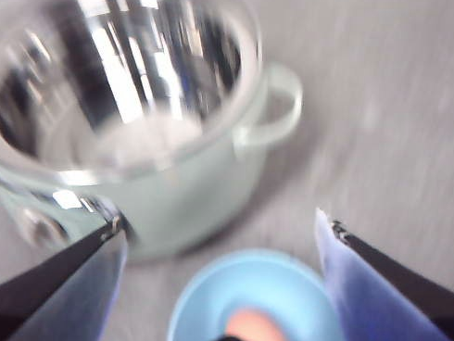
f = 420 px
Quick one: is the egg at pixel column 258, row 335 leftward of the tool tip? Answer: No
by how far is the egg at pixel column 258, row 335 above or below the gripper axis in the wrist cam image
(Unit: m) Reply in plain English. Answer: Estimate: 0.16 m down.
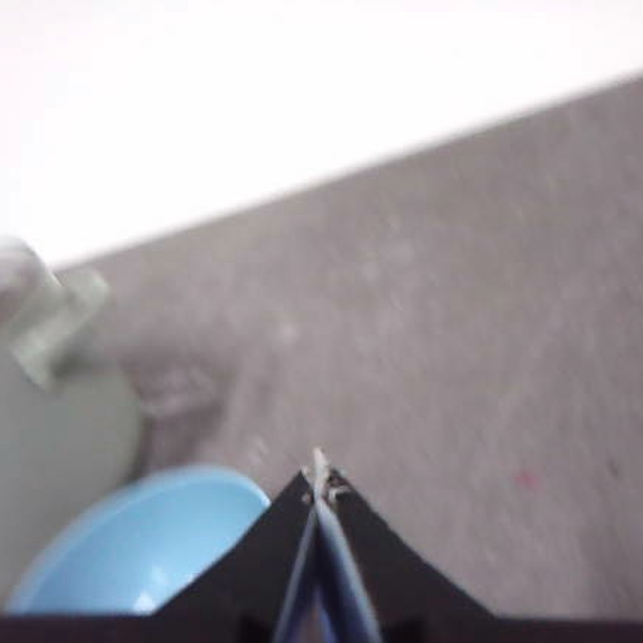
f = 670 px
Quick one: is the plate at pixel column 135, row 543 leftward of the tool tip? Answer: Yes
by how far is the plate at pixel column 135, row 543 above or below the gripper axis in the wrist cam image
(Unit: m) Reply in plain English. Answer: Estimate: 0.12 m down.
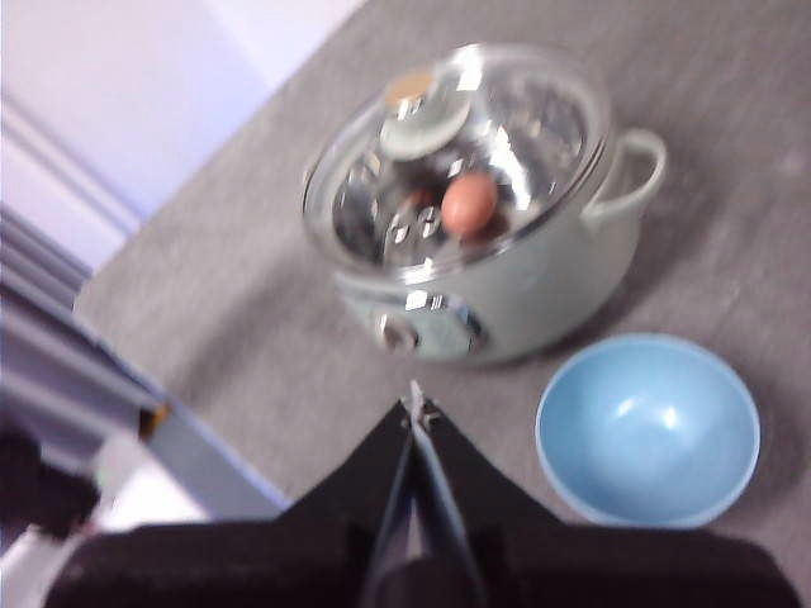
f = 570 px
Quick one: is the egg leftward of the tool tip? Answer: No
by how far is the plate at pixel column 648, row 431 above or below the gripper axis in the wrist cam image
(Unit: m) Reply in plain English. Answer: Estimate: 0.14 m down.
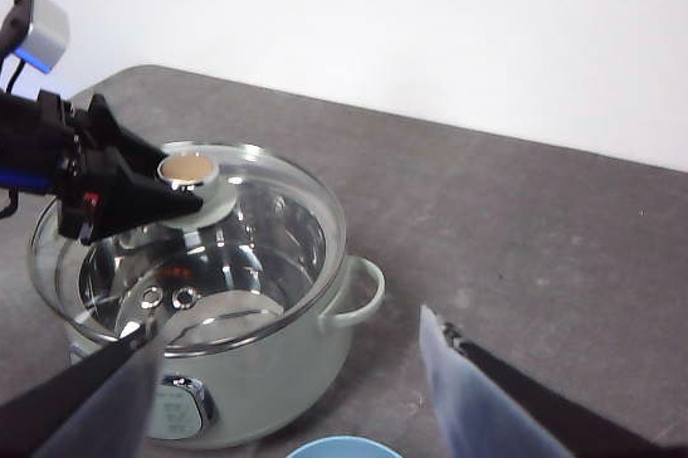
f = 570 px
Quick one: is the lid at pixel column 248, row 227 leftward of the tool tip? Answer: Yes
